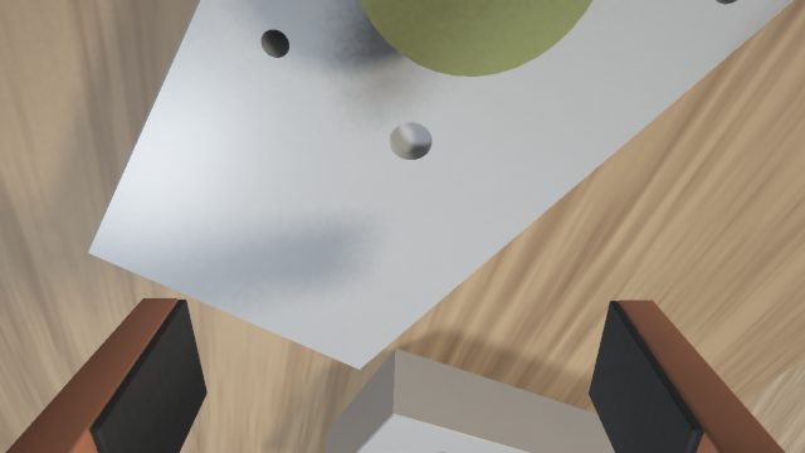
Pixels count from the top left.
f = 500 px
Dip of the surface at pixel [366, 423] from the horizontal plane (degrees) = 90
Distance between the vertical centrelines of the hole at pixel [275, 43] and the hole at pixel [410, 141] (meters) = 0.034
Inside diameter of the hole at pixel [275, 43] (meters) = 0.006
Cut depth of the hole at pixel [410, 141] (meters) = 0.003
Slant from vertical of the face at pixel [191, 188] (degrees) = 90
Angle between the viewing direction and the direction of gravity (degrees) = 40
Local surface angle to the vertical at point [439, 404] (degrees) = 0
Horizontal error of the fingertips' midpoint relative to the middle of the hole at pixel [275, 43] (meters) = 0.044
